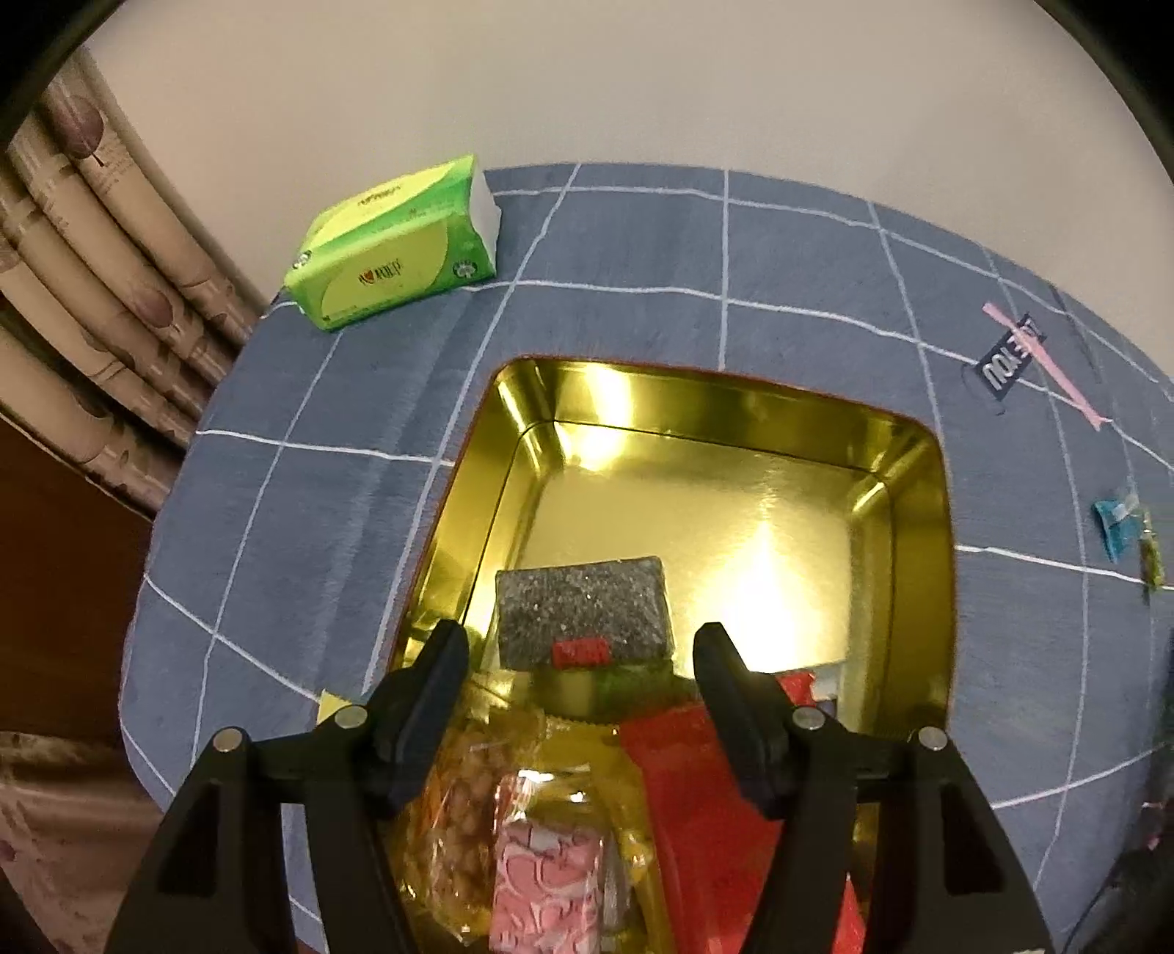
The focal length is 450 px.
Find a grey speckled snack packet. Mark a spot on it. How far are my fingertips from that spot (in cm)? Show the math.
Where the fingertips would meet: at (578, 623), depth ≈ 13.1 cm
Grey speckled snack packet: at (617, 601), depth ≈ 14.6 cm
Ahead = object depth − fingertip depth = 14.6 − 13.1 = 1.5 cm
Right of the fingertips ≈ 1.3 cm
Down from the fingertips ≈ -0.3 cm
Distance = √(ahead² + right² + down²) = √(1.5² + 1.3² + (-0.3)²) = 2.0 cm
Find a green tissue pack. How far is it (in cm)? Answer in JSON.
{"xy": [422, 233], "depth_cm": 21.3}
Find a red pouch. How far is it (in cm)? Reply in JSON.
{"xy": [715, 846], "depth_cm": 9.4}
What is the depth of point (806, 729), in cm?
6.6
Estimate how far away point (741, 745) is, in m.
0.072
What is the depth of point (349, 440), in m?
0.224
